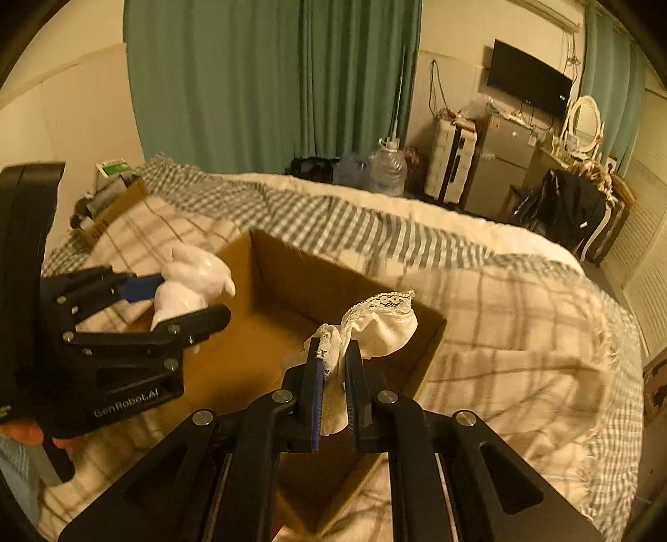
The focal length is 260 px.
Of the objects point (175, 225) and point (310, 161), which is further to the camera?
point (310, 161)

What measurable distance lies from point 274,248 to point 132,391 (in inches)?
8.08

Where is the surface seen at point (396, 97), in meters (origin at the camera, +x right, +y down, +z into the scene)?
(0.518, -1.495, 1.674)

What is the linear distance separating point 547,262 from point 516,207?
95.5 centimetres

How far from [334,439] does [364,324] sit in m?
0.156

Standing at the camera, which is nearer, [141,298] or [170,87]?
[141,298]

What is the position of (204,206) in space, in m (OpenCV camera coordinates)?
(-0.250, -0.143, 0.443)

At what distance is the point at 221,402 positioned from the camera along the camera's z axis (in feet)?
0.766

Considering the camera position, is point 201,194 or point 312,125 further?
point 312,125

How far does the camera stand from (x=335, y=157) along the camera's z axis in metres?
2.175

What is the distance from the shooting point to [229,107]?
1.091m

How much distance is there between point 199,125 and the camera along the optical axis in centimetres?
94.3

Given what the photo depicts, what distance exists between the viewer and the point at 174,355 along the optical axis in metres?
0.110

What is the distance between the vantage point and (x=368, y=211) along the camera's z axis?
48.4cm

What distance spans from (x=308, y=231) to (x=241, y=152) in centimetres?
128.0

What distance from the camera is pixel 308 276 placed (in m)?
0.258

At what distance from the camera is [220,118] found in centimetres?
106.8

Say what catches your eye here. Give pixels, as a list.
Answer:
- white lace-trimmed cloth (375, 325)
